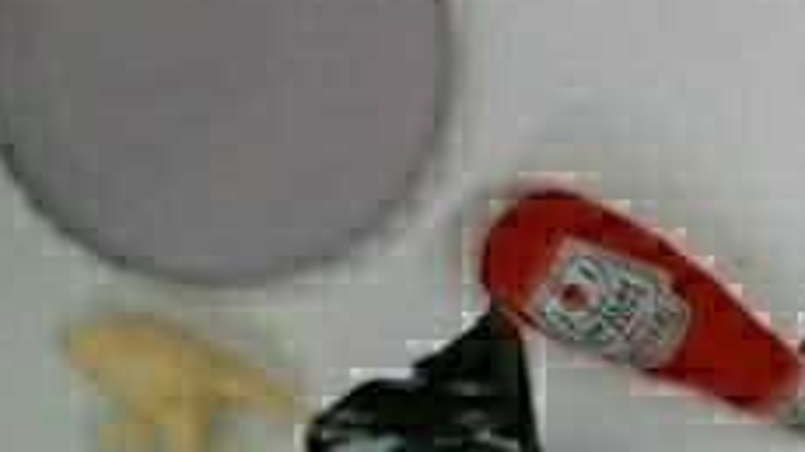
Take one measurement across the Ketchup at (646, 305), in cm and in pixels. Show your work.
Actual size ≈ 6.6 cm
Edges: (617, 365), (675, 249)
Apparent size = √((675 - 617)² + (365 - 249)²) = 130 px
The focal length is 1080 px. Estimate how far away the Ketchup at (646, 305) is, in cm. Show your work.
Distance = focal length · actual size / apparent size = 1080 · 6.6 / 130 = 54.8 cm
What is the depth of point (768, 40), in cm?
58.8
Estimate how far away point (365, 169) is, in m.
0.58
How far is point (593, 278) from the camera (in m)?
0.55
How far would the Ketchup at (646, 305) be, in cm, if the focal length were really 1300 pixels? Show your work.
Distance = focal length · actual size / apparent size = 1300 · 6.6 / 130 = 66.0 cm
